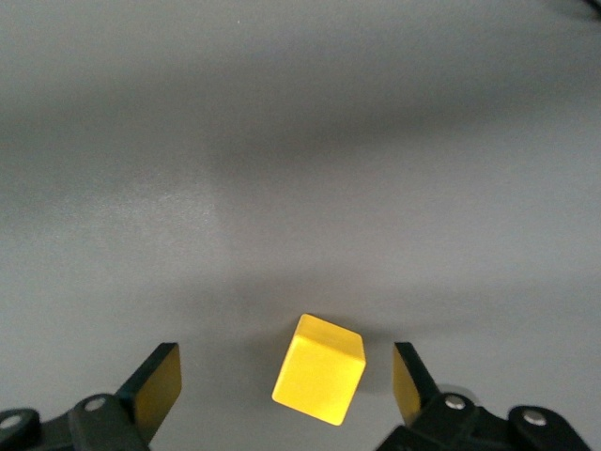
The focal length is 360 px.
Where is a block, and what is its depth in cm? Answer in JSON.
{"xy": [320, 368], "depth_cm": 23.2}
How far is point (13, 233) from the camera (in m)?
0.305
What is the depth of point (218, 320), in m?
0.295
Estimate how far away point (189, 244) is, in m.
0.292
